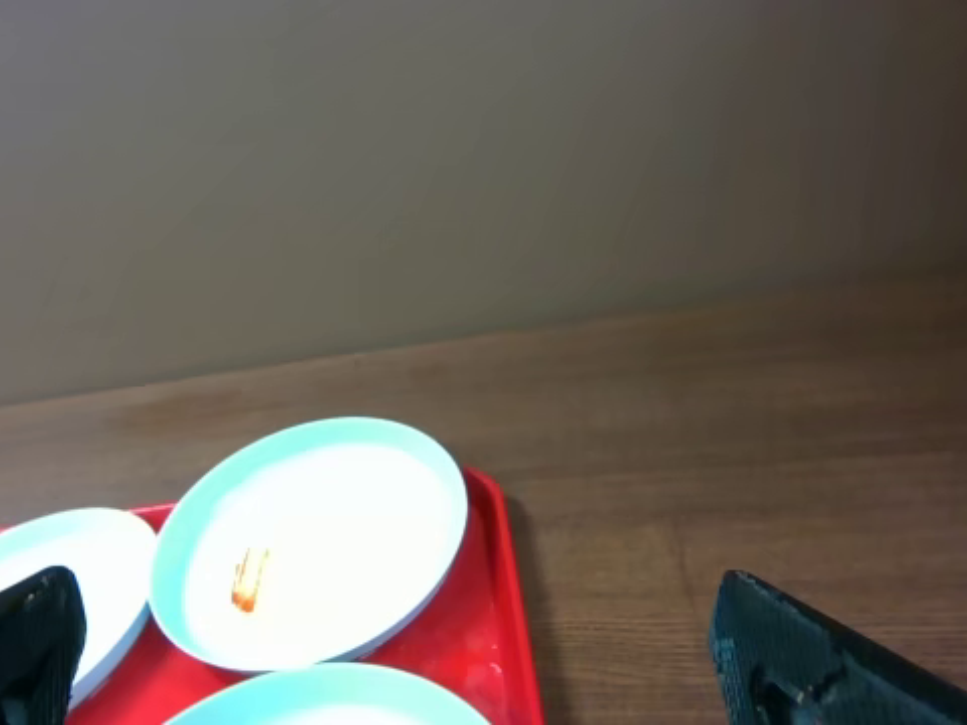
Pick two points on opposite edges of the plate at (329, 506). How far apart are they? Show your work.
Actual span ≈ 17.9 cm
Edges: (153, 573), (466, 515)
Span in pixels = √((466 - 153)² + (573 - 515)²) = 318 px
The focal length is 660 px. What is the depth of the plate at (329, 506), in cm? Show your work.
Distance from the camera = focal length · actual span / span in pixels = 660 · 17.9 / 318 = 37.2 cm
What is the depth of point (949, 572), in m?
0.289
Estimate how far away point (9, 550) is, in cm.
43.0
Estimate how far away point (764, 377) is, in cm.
46.1
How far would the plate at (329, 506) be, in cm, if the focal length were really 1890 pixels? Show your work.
Distance from the camera = focal length · actual span / span in pixels = 1890 · 17.9 / 318 = 106.4 cm
